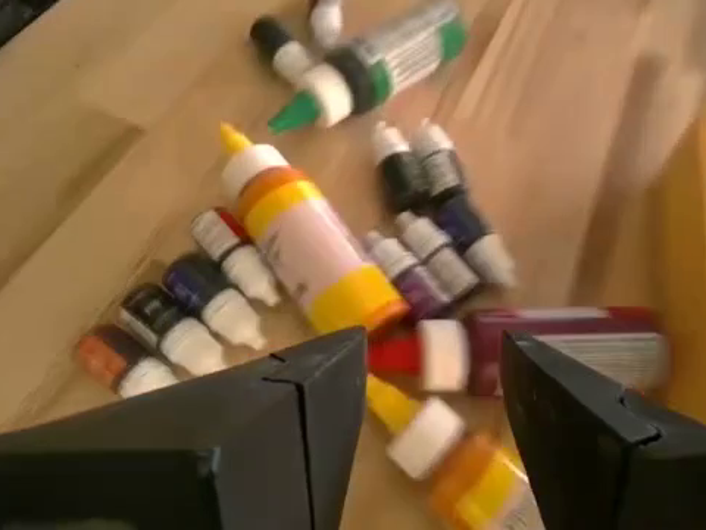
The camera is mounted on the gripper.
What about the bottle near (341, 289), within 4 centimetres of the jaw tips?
no
